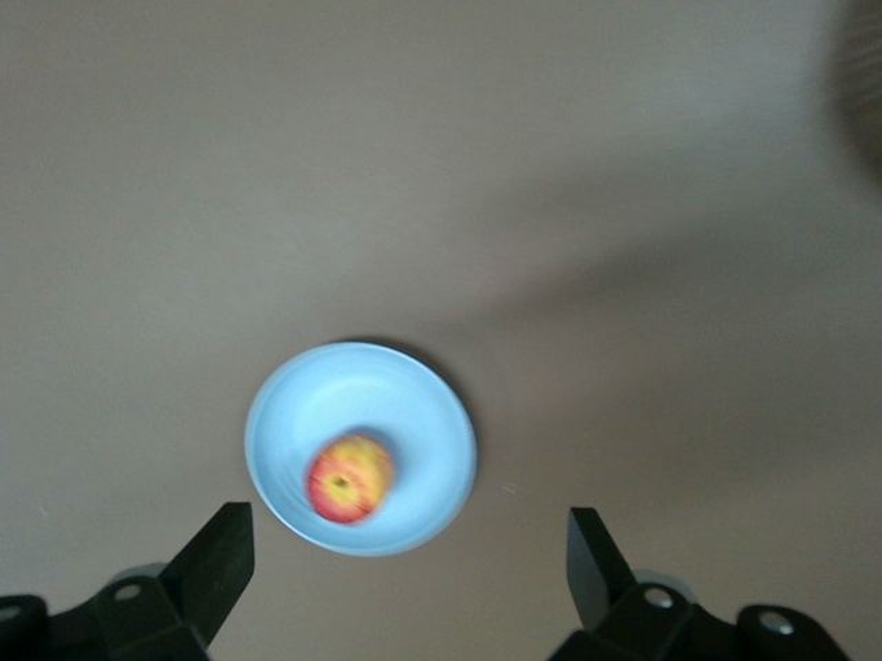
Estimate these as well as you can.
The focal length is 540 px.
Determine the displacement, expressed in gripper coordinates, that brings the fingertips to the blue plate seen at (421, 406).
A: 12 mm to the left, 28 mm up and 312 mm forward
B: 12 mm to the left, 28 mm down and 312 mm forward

B

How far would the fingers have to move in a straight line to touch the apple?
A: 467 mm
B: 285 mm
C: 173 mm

B

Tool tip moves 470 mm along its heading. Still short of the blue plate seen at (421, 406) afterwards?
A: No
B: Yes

A

